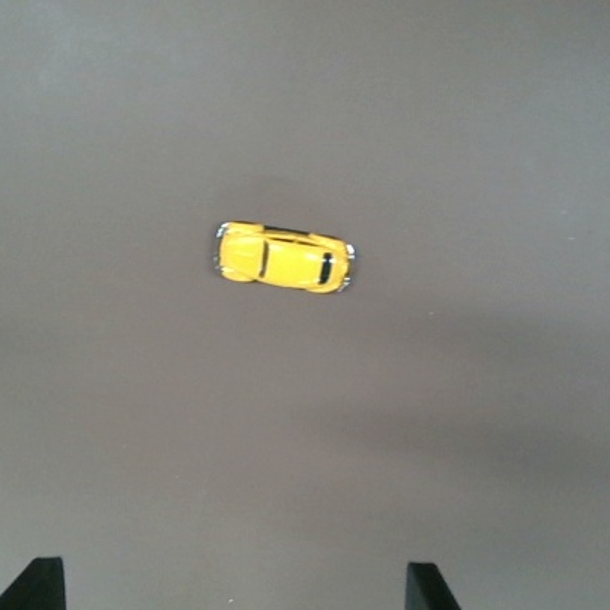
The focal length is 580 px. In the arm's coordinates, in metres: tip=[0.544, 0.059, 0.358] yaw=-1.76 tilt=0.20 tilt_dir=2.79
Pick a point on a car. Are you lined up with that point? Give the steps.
Car: at (253, 251)
Where the gripper would land: (275, 303)
Offset right in the picture ≈ -0.016 m
Offset up in the picture ≈ 0.049 m
Picture right, in the arm's axes = (cos(yaw), sin(yaw)) = (cos(-1.76), sin(-1.76)) = (-0.188, -0.982)
Picture up, in the arm's axes = (-sin(yaw), cos(yaw)) = (0.982, -0.188)
Move = offset right × picture right + offset up × picture up = -0.016 × (-0.188, -0.982) + 0.049 × (0.982, -0.188) = (0.051, 0.007) m
Target = tip + move = (0.544, 0.059) + (0.051, 0.007) = (0.595, 0.066) m
Distance to move = √(0.051² + 0.007²) = 0.051 m
Lined up (within 0.02 m)? 0.051 ≥ 0.02, so no
